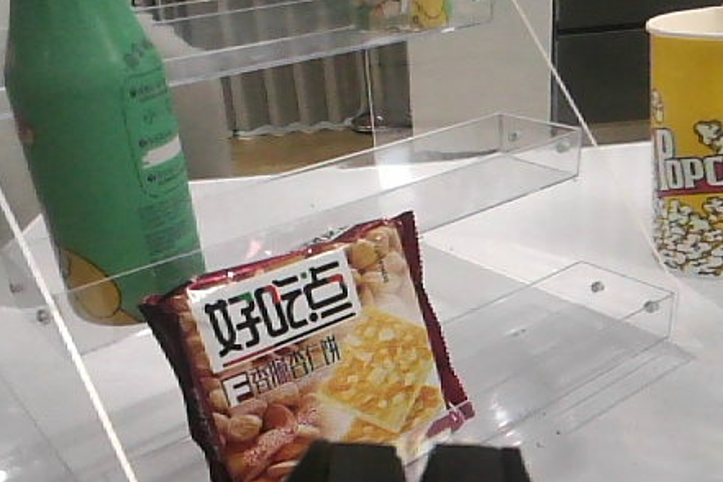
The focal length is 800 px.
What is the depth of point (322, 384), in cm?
37.3
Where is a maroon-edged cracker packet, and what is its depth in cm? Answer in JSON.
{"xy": [318, 358], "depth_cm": 37.2}
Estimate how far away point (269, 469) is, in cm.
36.1
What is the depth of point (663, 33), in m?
0.54
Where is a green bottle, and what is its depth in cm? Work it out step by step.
Pixel: (95, 127)
Opposite edges: (24, 156), (176, 116)
Size in pixels = sqrt((176 - 24)**2 + (156 - 116)**2) = 157 px
Real size ~ 6.5 cm
Depth = focal length * real size / size in pixels = 800 * 6.5 / 157 = 33.1 cm
